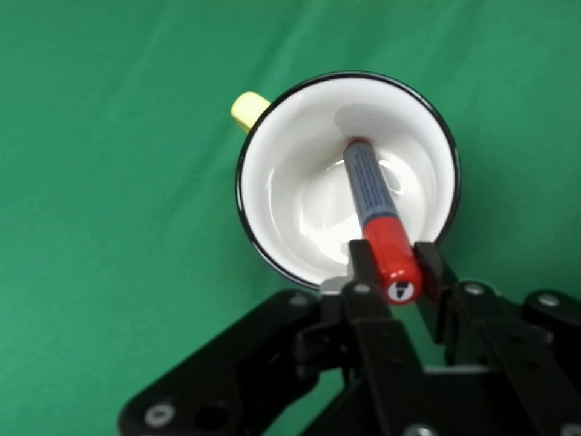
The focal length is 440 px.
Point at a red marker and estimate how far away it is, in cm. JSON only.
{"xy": [380, 224], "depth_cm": 17.4}
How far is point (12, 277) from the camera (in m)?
0.310
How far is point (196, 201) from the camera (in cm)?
29.4
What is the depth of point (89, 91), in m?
0.324
